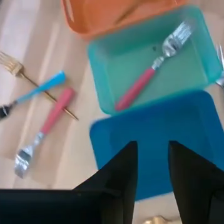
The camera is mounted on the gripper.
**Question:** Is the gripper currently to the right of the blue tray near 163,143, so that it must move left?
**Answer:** no

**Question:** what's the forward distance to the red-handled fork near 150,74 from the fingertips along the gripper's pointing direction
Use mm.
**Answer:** It's 262 millimetres.

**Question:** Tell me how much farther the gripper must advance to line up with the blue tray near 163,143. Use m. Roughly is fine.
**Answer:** I'd say 0.21 metres.

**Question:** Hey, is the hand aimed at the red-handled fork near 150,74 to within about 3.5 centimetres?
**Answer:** yes

